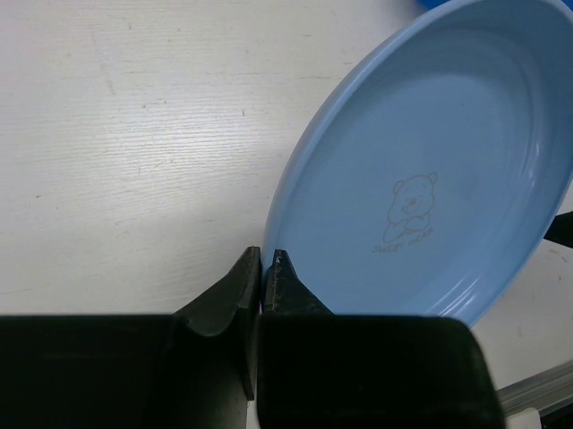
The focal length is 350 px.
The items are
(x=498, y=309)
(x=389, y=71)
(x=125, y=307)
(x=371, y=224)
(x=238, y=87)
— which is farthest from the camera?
(x=498, y=309)

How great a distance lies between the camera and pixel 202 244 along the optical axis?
320mm

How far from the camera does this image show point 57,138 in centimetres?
29.1

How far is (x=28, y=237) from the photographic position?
0.280 meters

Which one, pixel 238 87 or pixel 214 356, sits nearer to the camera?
pixel 214 356

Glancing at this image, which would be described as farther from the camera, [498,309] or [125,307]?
[498,309]

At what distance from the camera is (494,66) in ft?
0.532

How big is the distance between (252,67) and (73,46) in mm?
158

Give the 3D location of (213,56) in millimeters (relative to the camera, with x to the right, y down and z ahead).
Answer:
(-63, -154, 334)

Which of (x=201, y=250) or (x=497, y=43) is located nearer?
(x=497, y=43)

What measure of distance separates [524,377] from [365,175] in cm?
42.3

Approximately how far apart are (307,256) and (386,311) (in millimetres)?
82

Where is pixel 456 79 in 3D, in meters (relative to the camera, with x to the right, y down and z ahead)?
(0.081, -0.063, 0.159)

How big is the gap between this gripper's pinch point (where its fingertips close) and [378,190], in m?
0.064

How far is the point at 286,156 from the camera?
34.9 centimetres

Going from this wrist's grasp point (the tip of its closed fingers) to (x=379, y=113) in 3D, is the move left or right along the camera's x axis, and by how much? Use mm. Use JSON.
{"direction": "right", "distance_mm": 48}

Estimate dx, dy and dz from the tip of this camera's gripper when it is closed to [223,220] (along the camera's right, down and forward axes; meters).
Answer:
(-0.047, -0.014, 0.178)

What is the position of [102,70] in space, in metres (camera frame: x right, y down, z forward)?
(-0.155, -0.129, 0.304)

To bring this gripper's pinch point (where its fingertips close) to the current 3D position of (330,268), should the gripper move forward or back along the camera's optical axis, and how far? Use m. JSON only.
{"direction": "forward", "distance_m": 0.029}

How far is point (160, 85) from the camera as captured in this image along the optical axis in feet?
1.043

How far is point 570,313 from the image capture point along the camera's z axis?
0.452 metres

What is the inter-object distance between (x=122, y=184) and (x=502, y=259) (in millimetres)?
298

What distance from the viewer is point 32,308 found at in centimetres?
27.8

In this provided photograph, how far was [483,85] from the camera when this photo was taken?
0.167m

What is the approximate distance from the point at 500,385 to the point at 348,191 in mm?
398

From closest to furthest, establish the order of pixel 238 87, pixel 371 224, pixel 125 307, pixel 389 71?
pixel 389 71 → pixel 371 224 → pixel 125 307 → pixel 238 87

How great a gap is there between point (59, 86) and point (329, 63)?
25.6 cm
